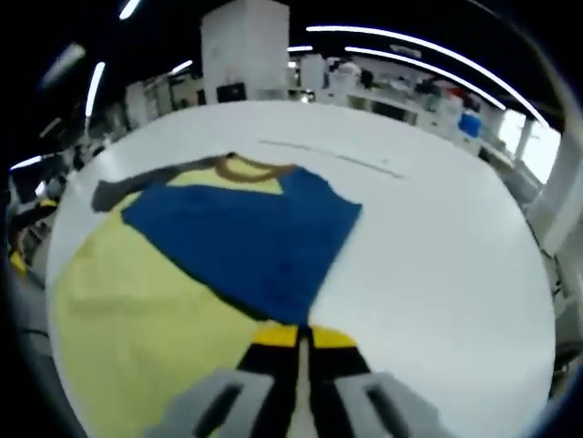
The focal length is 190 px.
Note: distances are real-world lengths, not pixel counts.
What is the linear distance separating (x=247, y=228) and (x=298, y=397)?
5.86 inches

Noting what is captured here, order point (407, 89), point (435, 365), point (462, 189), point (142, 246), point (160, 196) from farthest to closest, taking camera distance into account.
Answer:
point (407, 89) > point (462, 189) > point (160, 196) > point (142, 246) > point (435, 365)

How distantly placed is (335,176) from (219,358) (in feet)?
0.843

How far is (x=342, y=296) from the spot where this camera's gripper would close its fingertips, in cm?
2.8

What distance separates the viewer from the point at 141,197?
0.723 feet

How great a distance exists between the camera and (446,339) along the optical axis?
0.355 ft

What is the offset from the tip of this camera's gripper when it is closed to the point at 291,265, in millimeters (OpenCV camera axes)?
(-18, -34, 21)

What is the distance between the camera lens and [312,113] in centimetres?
58.3

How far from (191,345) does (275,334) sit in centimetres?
7.1

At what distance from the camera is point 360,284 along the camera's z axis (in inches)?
5.85

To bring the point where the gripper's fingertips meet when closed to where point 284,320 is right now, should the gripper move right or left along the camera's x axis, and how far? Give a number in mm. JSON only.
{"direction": "left", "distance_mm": 21}

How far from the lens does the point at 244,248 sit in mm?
162

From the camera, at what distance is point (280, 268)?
0.483 ft

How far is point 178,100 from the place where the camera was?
3407 millimetres

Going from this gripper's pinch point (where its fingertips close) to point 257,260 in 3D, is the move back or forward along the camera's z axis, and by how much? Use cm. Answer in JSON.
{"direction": "forward", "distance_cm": 2.6}

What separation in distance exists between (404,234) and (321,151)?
0.221 meters

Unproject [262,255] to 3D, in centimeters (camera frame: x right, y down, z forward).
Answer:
(-3.1, 1.5, 15.8)

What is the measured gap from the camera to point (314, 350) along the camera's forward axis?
0.080 metres

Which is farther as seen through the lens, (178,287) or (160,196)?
(160,196)

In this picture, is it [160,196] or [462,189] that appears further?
[462,189]

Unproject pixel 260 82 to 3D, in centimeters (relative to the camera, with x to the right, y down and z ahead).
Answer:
(-53.7, -210.4, 193.4)

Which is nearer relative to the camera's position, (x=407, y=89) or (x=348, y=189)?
(x=348, y=189)

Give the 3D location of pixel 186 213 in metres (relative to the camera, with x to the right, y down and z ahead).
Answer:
(-0.134, -0.029, 0.195)

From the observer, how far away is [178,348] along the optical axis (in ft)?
0.336

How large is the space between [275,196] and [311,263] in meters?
0.101

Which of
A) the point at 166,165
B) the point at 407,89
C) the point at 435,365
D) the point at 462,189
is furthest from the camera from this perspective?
the point at 407,89

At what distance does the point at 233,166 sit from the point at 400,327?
29.4 centimetres
